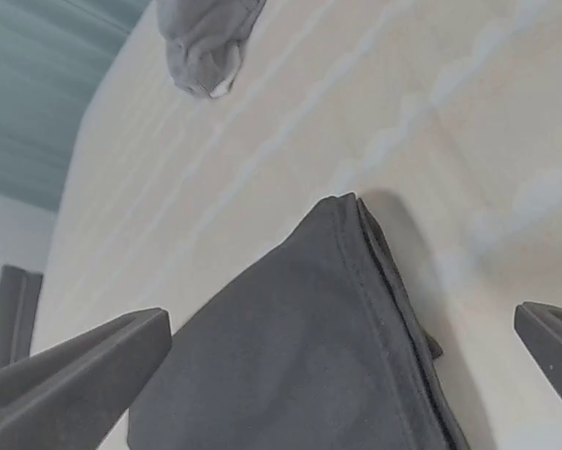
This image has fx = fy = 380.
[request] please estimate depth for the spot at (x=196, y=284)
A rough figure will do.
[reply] Around 0.3 meters.
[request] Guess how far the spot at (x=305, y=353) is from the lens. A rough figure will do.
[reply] It's roughly 0.2 meters from the lens.
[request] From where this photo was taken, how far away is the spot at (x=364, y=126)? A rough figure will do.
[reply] Maybe 0.2 meters.
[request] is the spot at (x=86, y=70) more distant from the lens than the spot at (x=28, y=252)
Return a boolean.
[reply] False
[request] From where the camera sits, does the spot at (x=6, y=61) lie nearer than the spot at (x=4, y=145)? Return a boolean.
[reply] True
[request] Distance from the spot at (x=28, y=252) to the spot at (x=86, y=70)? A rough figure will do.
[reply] roughly 1.4 meters
